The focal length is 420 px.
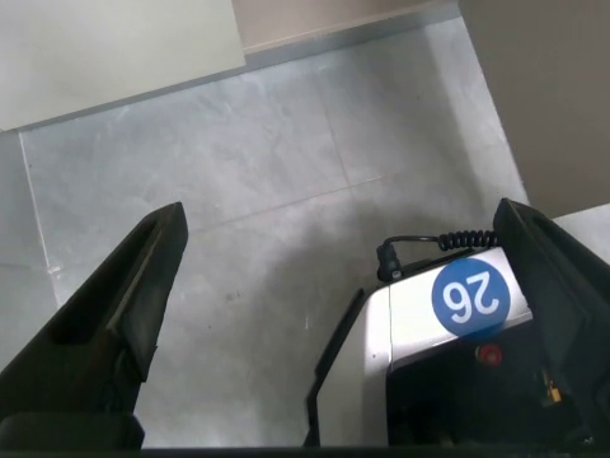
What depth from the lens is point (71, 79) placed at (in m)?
0.578

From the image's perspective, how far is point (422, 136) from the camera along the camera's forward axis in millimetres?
765

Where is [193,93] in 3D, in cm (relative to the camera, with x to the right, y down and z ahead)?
(-20.3, -24.6, 75.9)

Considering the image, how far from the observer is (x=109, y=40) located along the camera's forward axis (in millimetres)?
530

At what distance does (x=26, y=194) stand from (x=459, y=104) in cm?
79.0

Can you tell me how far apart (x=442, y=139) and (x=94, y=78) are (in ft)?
1.912

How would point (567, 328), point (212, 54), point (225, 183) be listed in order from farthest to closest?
point (225, 183) > point (212, 54) > point (567, 328)

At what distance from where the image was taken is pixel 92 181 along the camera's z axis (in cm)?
72.4

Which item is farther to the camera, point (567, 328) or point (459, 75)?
point (459, 75)

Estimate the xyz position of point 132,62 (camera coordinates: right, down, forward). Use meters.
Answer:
(-0.243, -0.233, 0.586)

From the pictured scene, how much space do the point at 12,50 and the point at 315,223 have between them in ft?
1.568

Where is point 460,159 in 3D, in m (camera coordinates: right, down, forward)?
(0.286, -0.127, 0.758)

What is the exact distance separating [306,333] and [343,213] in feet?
0.713

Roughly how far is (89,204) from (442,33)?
0.735 metres

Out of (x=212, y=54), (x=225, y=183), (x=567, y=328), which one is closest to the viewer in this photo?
(x=567, y=328)

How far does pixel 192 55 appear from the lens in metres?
0.611

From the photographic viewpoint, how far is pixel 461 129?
77.1 cm

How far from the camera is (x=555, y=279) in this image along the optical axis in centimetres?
9.9

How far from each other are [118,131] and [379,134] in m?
0.469

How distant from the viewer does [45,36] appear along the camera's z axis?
1.613 ft

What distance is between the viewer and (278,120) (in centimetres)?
75.6

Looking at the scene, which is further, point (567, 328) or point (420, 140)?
point (420, 140)

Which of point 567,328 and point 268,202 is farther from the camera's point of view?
point 268,202
